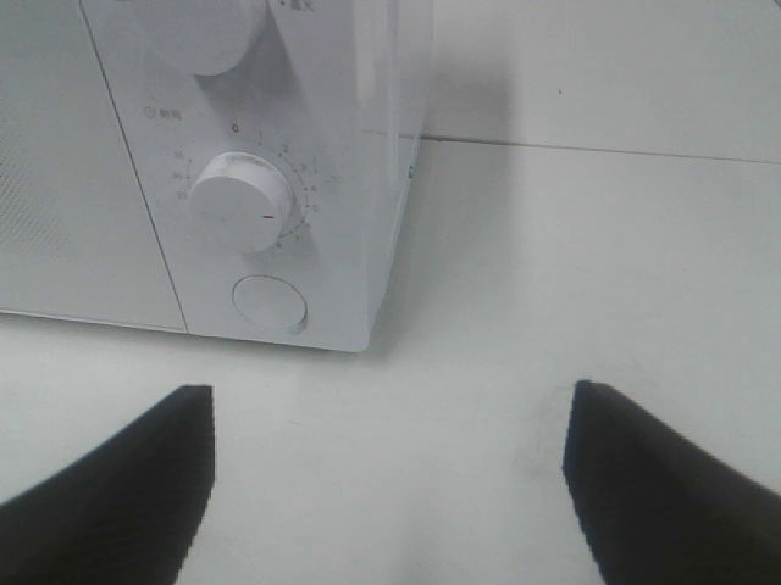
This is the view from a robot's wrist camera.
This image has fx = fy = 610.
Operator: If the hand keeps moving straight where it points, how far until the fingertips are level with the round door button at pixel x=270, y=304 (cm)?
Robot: Roughly 16.2 cm
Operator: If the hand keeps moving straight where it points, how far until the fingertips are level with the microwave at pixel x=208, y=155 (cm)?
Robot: Roughly 13.6 cm
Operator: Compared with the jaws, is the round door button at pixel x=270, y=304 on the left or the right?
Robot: Left
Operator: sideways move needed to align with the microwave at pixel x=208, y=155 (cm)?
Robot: 6.8 cm left
